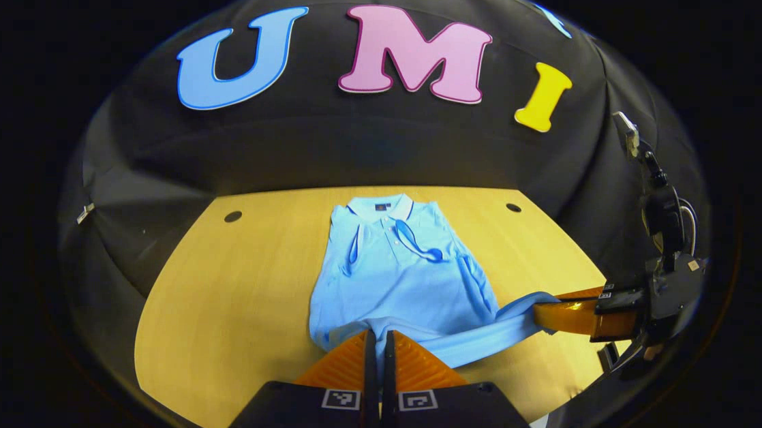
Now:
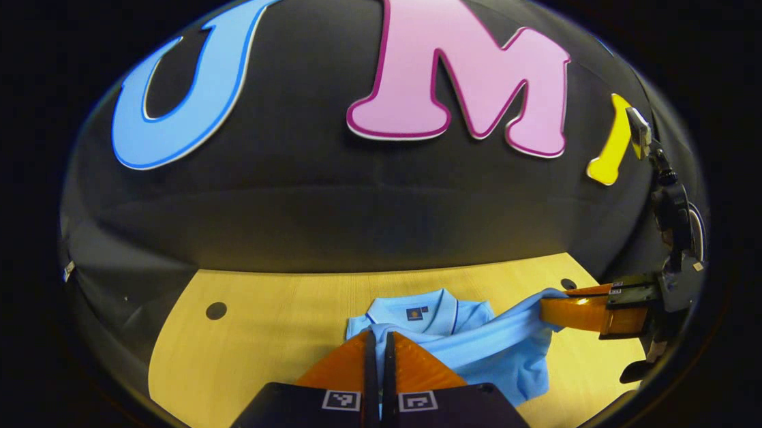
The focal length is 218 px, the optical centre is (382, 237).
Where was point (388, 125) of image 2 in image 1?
[359, 85]
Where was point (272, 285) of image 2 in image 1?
[279, 197]
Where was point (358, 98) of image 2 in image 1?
[344, 73]
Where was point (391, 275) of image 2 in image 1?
[366, 189]
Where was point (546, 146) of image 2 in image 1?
[465, 95]
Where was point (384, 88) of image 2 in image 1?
[357, 68]
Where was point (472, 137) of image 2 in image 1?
[407, 90]
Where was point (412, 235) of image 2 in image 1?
[377, 152]
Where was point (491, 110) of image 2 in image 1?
[418, 76]
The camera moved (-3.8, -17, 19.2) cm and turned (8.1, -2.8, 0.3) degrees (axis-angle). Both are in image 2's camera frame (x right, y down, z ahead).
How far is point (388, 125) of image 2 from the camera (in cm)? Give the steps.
Same point in image 1: (359, 85)
Lens distortion: too large to triangulate
Depth by eye ~ 20.6 cm
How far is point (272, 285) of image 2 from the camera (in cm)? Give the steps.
Same point in image 1: (279, 197)
Lens distortion: too large to triangulate
Depth by eye ~ 42.8 cm
